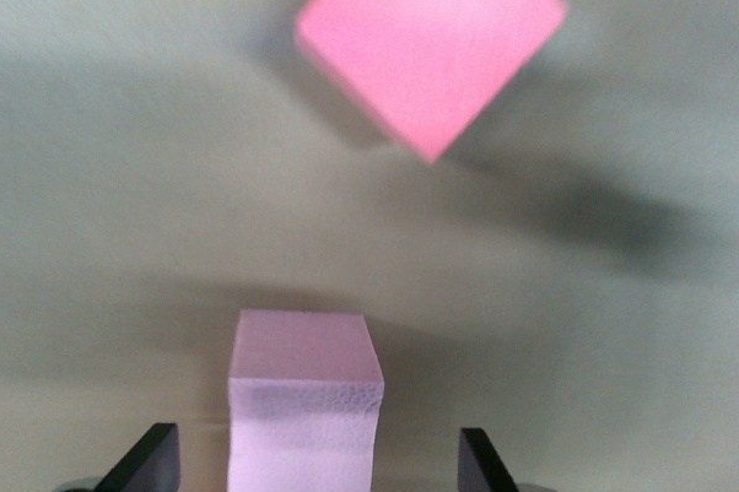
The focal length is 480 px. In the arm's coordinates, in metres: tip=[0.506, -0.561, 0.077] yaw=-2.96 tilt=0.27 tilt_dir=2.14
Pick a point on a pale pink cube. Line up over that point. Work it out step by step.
Pale pink cube: pixel (306, 403)
Spot straight below the gripper: (317, 420)
Offset right in the picture ≈ -0.005 m
Offset up in the picture ≈ 0.008 m
Picture right, in the arm's axes = (cos(yaw), sin(yaw)) = (cos(-2.96), sin(-2.96)) = (-0.984, -0.181)
Picture up, in the arm's axes = (-sin(yaw), cos(yaw)) = (0.181, -0.984)
Move = offset right × picture right + offset up × picture up = -0.005 × (-0.984, -0.181) + 0.008 × (0.181, -0.984) = (0.006, -0.007) m
Target = tip + move = (0.506, -0.561) + (0.006, -0.007) = (0.512, -0.568) m
Distance to move = √(0.006² + (-0.007)²) = 0.009 m
Already lined up (within 0.02 m)? 0.009 < 0.02, so yes
